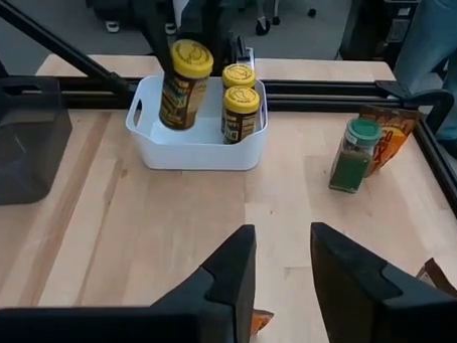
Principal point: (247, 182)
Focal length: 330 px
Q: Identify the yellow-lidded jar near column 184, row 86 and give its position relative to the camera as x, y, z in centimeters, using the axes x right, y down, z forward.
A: (-7.1, -10.7, 36.6)
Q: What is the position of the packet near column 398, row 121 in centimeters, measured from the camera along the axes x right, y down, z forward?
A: (20.1, -8.1, 43.5)
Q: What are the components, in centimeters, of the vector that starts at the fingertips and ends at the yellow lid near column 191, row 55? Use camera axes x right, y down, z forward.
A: (-7.1, -15.5, 24.3)
